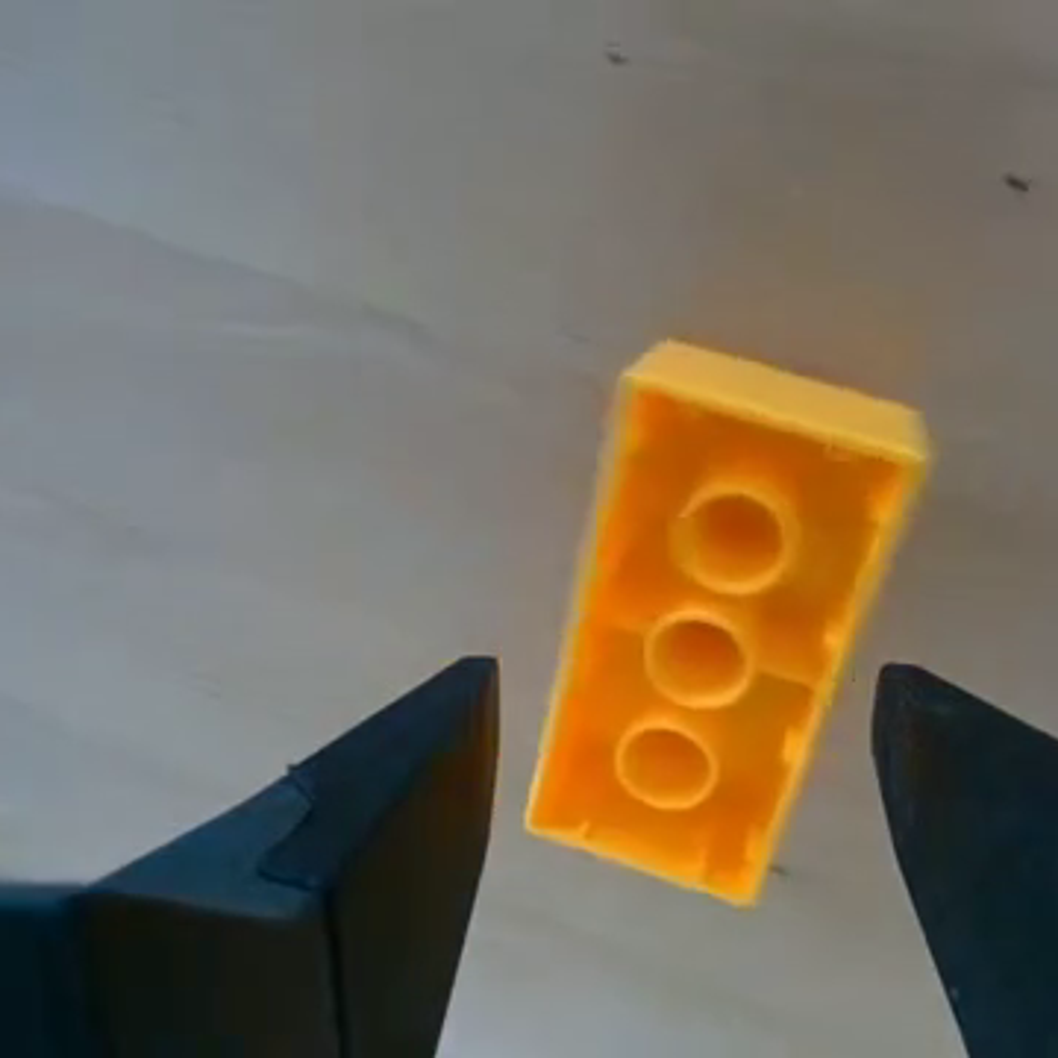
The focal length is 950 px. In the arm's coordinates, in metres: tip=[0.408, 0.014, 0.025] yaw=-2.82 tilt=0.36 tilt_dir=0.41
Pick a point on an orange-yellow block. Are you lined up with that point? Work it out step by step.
Orange-yellow block: at (721, 659)
Spot straight below the gripper: (693, 704)
Offset right in the image ≈ 0.004 m
Offset up in the image ≈ 0.009 m
Image right, in the arm's axes = (cos(yaw), sin(yaw)) = (cos(-2.82), sin(-2.82)) = (-0.949, -0.316)
Image up, in the arm's axes = (-sin(yaw), cos(yaw)) = (0.316, -0.949)
Move = offset right · image right + offset up · image up = 0.004 · (-0.949, -0.316) + 0.009 · (0.316, -0.949) = (-0.001, -0.010) m
New position = tip + move = (0.408, 0.014) + (-0.001, -0.010) = (0.407, 0.004) m
Length of the move = √((-0.001)² + (-0.010)²) = 0.010 m
Lined up (within 0.02 m)? 0.010 < 0.02, so yes
